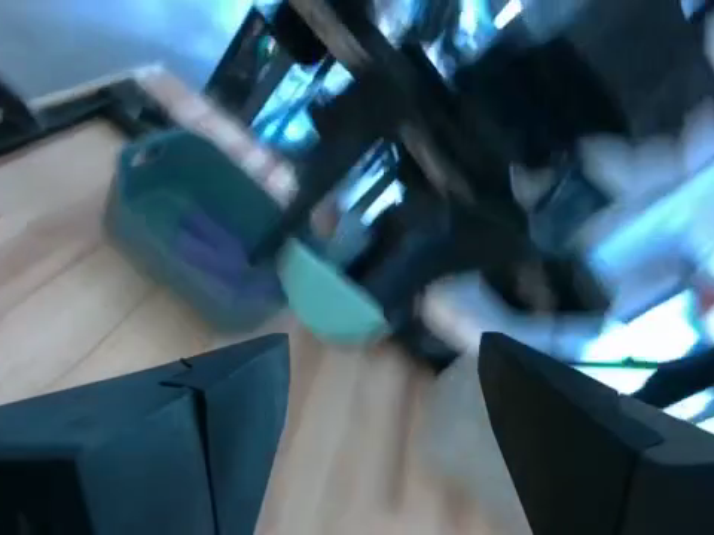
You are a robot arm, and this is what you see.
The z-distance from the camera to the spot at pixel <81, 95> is 50.6 cm.
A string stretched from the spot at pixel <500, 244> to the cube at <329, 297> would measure 7.1 cm.
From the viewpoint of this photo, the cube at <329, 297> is 16.4 cm away.
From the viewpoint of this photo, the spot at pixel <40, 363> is 32.8 cm away.
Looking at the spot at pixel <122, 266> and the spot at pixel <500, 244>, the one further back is the spot at pixel <122, 266>.
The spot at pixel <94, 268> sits 40.3 cm from the camera.
